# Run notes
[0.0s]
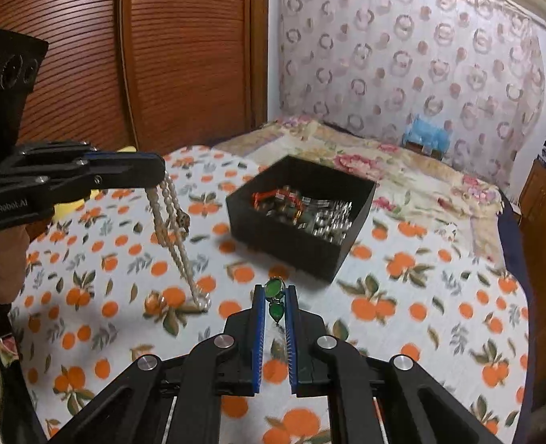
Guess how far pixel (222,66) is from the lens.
104.3 cm
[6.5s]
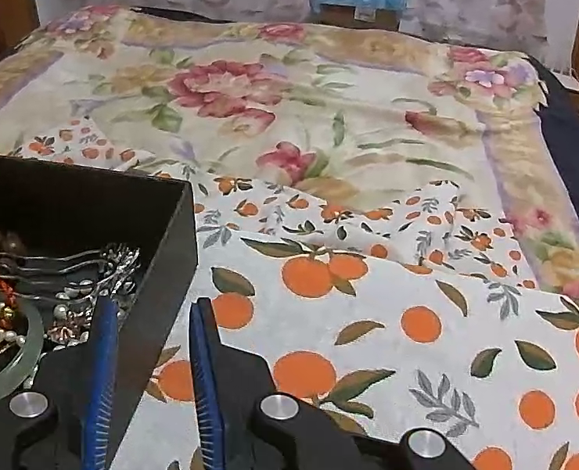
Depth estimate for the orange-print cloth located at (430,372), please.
21.2 cm
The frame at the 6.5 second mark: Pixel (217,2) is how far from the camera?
187.8 cm
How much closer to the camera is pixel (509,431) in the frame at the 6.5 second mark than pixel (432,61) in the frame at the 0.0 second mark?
107.6 cm
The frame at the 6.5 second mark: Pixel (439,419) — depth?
19.6 cm
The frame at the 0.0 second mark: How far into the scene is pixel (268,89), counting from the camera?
215.0 cm
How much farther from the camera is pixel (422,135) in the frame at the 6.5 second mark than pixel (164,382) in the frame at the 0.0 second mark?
83.4 cm
